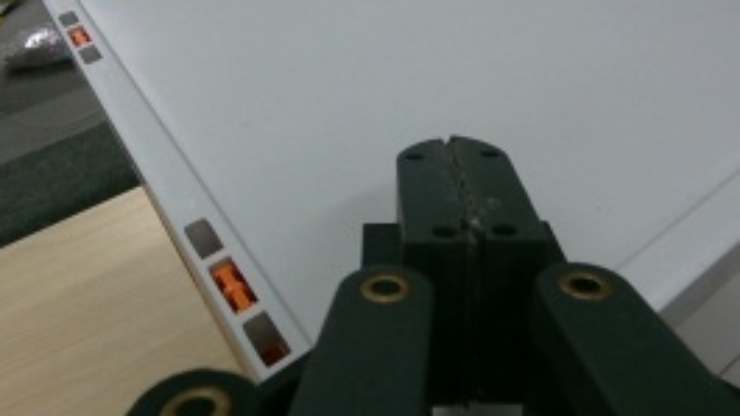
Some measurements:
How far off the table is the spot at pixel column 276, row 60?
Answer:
Around 0.162 meters
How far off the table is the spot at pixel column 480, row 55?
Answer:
Around 0.160 meters
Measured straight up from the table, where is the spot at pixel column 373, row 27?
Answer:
Around 0.161 meters
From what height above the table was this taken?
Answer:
Around 0.255 meters
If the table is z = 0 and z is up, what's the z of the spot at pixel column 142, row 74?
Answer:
Around 0.164 meters
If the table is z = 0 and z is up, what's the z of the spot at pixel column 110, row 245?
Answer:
Around 0.000 meters
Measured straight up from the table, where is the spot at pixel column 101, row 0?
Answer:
Around 0.165 meters
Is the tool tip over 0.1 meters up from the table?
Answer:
Yes
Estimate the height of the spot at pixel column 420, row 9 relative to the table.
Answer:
Around 0.161 meters
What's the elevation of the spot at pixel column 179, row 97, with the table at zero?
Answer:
Around 0.163 meters
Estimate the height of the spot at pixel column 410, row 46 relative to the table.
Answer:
Around 0.161 meters
